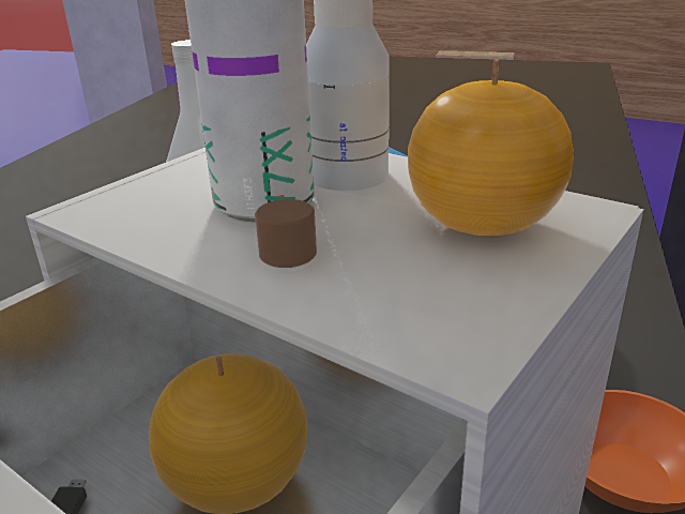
Measure how far the bowl seen at (639,453) and the plug seen at (71,497) are from each other. approximately 439 mm
What depth would a depth sensor at the camera report for pixel (187,257)? approximately 291 mm
Give me the range from the camera to the cylinder seen at (286,232). approximately 271 mm
Work out how far the bowl seen at (639,453) is from the camera's viewpoint. approximately 536 mm
Find out if pixel (399,165) is farther than 700 mm from the camera
Reply YES or NO. NO
